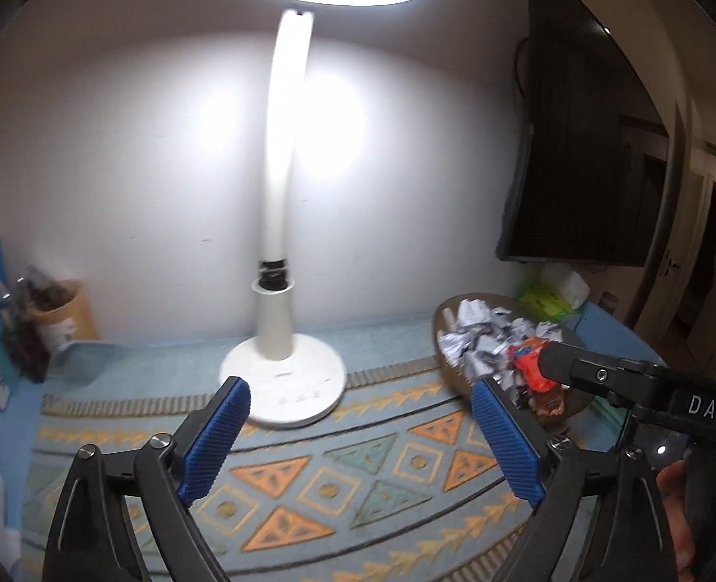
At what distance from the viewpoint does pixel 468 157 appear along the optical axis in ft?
1.447

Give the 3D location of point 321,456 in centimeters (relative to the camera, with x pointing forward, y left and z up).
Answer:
(25.6, 3.6, -16.2)

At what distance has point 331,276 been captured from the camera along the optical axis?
1.458 feet

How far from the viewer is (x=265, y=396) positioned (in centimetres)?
29.6

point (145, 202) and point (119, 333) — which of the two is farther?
point (119, 333)

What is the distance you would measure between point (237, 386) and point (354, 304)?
1.274ft

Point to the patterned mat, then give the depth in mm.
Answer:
[343, 477], 238 mm

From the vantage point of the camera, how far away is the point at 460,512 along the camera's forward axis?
0.678 feet

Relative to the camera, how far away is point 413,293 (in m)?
0.527

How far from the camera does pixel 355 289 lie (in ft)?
1.545

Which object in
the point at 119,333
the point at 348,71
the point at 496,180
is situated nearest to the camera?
the point at 348,71

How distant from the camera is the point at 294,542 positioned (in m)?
0.173

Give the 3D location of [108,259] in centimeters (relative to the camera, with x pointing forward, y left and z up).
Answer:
(28.6, 32.8, 4.4)

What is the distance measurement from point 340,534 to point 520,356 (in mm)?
271

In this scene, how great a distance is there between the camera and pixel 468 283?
576 millimetres

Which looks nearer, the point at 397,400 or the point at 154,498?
the point at 154,498

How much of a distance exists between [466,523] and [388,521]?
0.242 feet

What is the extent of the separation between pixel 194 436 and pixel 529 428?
9.6 centimetres
